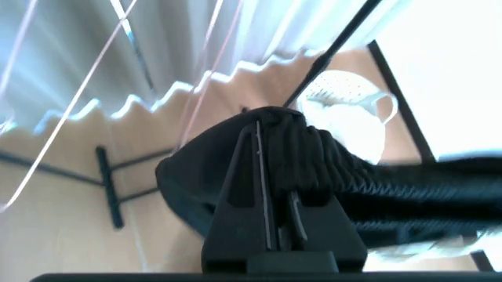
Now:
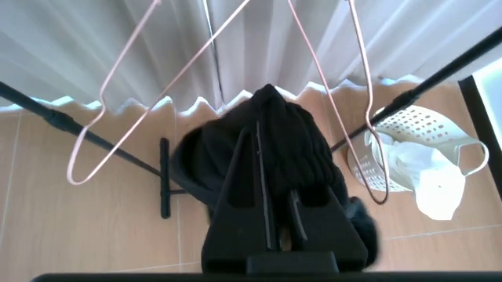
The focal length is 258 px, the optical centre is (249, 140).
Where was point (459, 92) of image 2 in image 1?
[367, 54]
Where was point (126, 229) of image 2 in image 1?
[77, 249]
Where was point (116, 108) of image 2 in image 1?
[34, 124]
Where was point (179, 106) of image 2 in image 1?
[108, 108]
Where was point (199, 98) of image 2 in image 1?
[130, 96]
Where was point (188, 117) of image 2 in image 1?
[122, 119]
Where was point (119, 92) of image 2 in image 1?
[34, 106]
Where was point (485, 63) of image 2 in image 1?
[383, 25]
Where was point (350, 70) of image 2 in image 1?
[274, 45]
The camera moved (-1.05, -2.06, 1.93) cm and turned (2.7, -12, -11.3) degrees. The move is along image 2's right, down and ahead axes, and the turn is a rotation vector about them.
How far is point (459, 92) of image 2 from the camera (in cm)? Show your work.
Match in image 1: (367, 54)
Lens distortion: small
Corrected for the turn = (367, 54) rotated by (-2.7, 12, 11.3) degrees = (454, 90)
Shift in x = 454 - 459 = -5 px, too small to triangulate
Depth ~ 152.1 cm
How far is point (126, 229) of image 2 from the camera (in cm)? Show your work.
Match in image 1: (77, 249)
Lens distortion: small
Corrected for the turn = (77, 249) rotated by (-2.7, 12, 11.3) degrees = (127, 223)
Shift in y = 223 - 229 = -6 px, too small to triangulate
Depth ~ 122.6 cm
